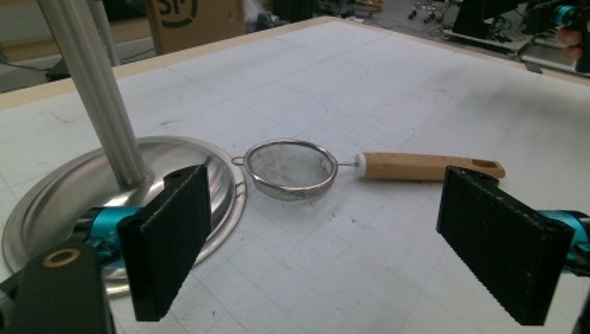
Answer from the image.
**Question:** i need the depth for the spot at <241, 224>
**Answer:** 19.9 cm

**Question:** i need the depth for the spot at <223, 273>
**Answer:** 17.1 cm

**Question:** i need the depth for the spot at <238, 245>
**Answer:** 18.6 cm

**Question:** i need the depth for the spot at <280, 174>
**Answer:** 24.0 cm

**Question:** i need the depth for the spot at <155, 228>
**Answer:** 6.5 cm

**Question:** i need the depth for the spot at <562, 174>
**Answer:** 26.3 cm

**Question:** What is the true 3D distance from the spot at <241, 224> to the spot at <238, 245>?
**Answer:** 1.7 cm

